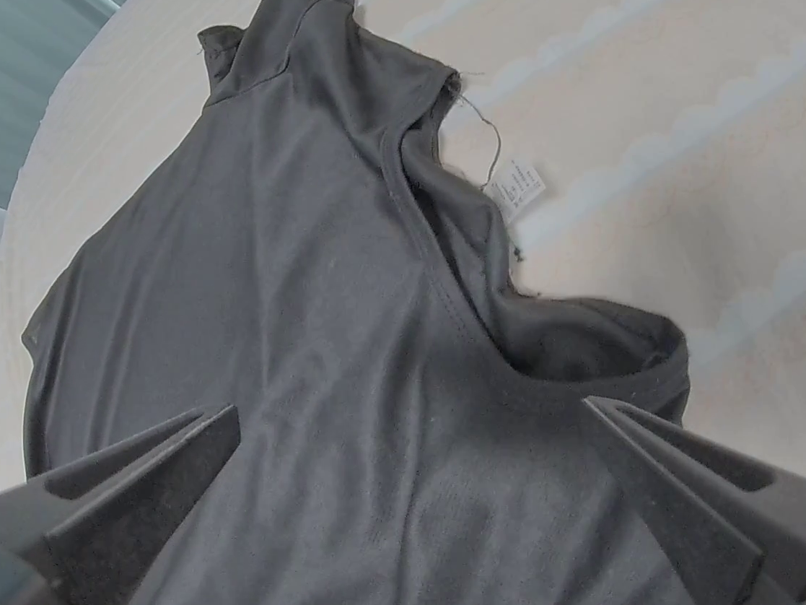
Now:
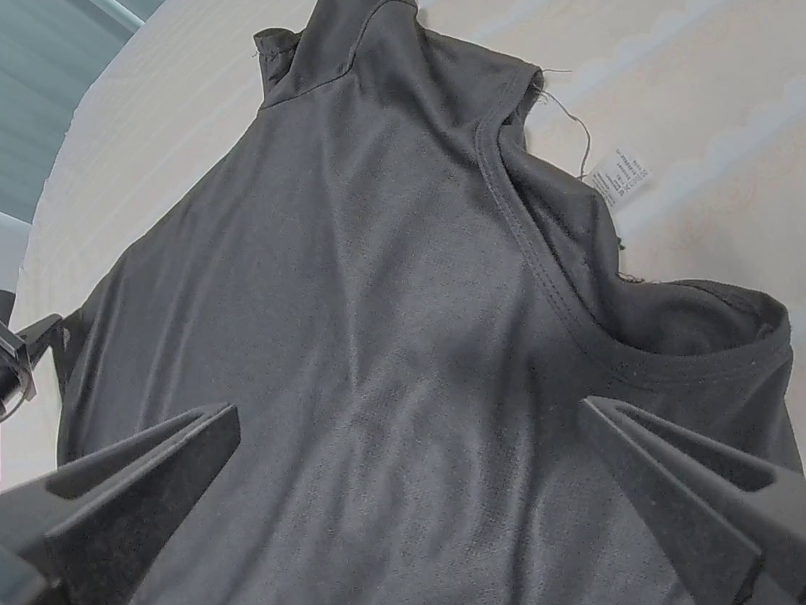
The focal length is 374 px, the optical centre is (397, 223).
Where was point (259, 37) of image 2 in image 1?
[202, 35]
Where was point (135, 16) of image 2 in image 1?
[114, 3]
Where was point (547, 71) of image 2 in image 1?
[464, 73]
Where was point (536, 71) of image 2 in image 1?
[451, 74]
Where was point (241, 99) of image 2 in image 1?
[192, 95]
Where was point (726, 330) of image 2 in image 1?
[617, 354]
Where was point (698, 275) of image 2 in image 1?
[598, 292]
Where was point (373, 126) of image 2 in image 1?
[300, 127]
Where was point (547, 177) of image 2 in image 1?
[444, 186]
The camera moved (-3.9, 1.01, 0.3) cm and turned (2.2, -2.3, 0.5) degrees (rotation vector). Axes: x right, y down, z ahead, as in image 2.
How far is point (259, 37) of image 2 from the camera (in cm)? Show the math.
Same point in image 1: (202, 35)
Lens distortion: too large to triangulate
Depth ≈ 28.5 cm
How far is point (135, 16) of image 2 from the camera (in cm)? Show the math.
Same point in image 1: (114, 3)
Lens distortion: too large to triangulate
Depth ≈ 118.2 cm
